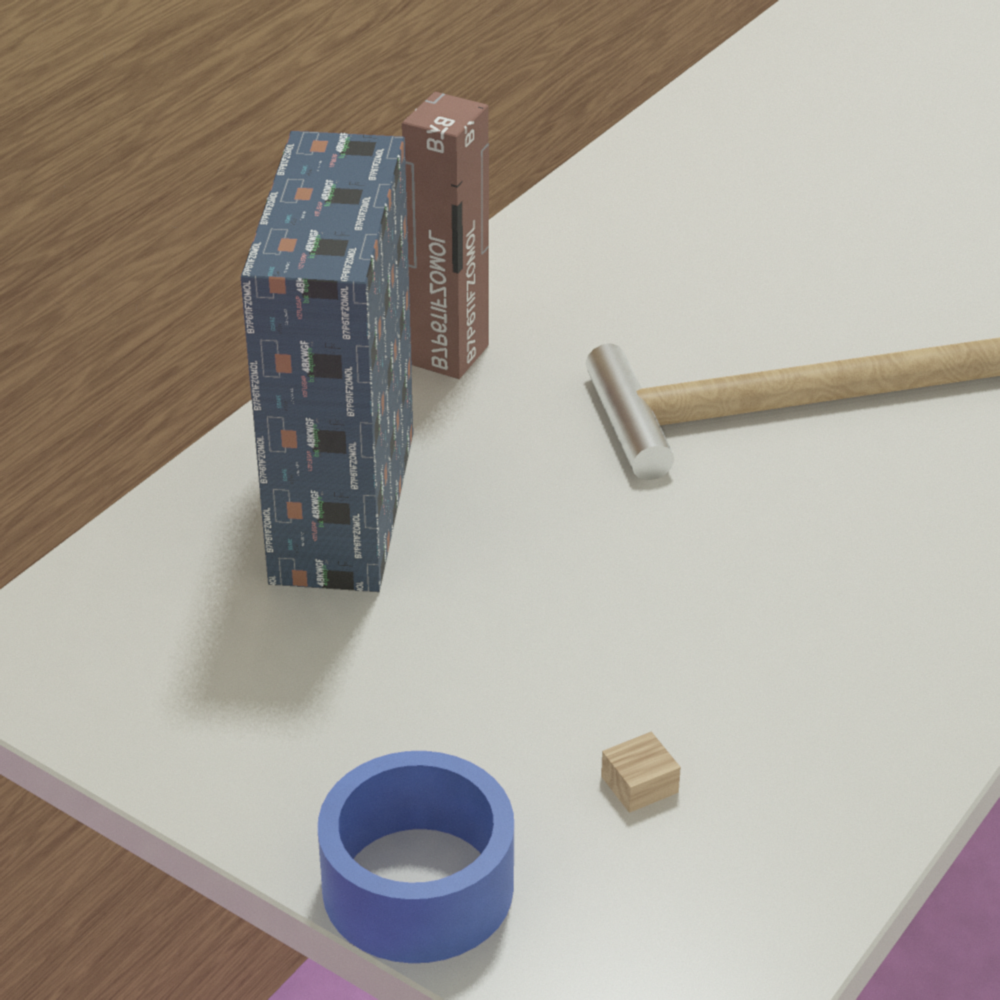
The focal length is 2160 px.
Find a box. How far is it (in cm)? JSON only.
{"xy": [448, 232], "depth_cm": 134.2}
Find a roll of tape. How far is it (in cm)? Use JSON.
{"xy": [416, 805], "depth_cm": 110.1}
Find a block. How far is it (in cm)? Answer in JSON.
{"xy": [640, 771], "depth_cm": 111.8}
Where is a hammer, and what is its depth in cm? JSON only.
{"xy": [765, 390], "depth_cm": 136.9}
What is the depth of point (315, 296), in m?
1.12
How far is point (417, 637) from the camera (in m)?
1.22
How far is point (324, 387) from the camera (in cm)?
116.0
